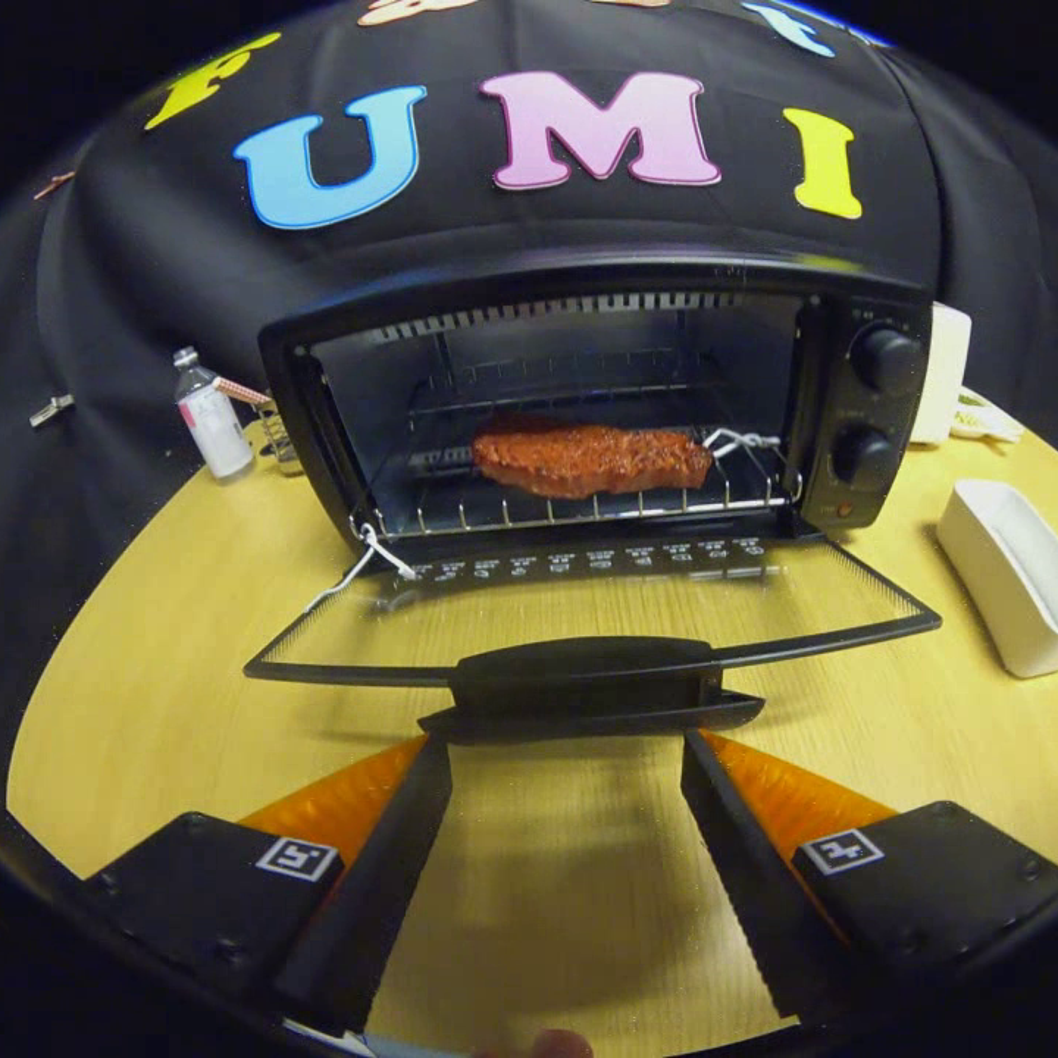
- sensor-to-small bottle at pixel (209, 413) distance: 16.9 inches
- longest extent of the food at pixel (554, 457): 5.0 inches
